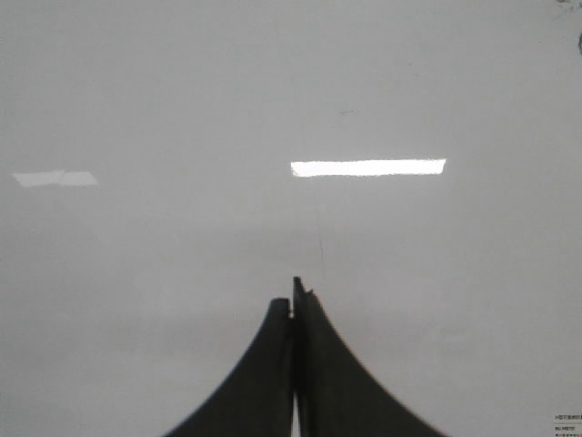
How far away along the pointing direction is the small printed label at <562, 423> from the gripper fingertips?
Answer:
Around 14.3 centimetres to go.
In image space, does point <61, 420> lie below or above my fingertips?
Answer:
Point <61, 420> appears below the fingertips in the picture.
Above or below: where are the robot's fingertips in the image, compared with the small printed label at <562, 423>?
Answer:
In the image, the robot's fingertips are above the small printed label at <562, 423>.
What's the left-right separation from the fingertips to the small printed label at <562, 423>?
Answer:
It comes to 18.6 centimetres right.
